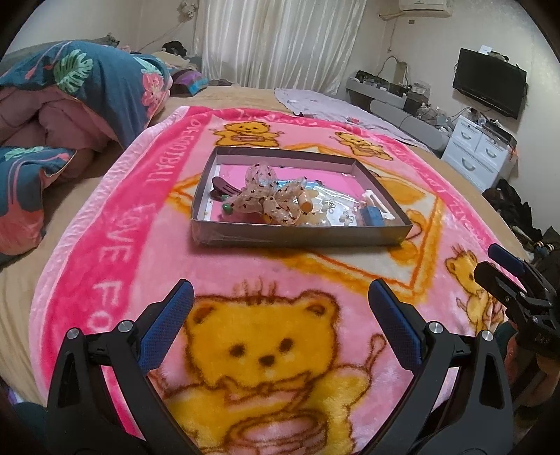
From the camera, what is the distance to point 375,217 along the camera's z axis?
28.2 centimetres

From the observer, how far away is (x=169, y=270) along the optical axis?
0.21 metres

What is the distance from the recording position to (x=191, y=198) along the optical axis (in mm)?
312

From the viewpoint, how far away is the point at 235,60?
2.05 meters

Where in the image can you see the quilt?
(87, 80)

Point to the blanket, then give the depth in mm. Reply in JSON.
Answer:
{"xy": [115, 224], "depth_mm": 244}

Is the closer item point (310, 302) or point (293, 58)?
point (310, 302)

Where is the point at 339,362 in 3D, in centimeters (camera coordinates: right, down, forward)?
(5.3, 12.3, 15.5)

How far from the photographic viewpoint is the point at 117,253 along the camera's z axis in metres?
0.21

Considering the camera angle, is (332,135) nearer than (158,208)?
No

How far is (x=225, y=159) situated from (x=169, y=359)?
1.174ft

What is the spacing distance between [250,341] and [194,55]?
2880 millimetres

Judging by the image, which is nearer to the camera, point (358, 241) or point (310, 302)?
point (310, 302)

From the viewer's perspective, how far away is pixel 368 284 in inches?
9.10

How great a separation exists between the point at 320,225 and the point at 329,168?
222 millimetres

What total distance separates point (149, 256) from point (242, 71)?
2.74 m

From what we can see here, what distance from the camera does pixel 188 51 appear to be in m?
1.83

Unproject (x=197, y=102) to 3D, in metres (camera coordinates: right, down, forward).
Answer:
(-0.411, -0.605, 0.903)

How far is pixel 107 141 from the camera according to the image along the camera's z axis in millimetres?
418
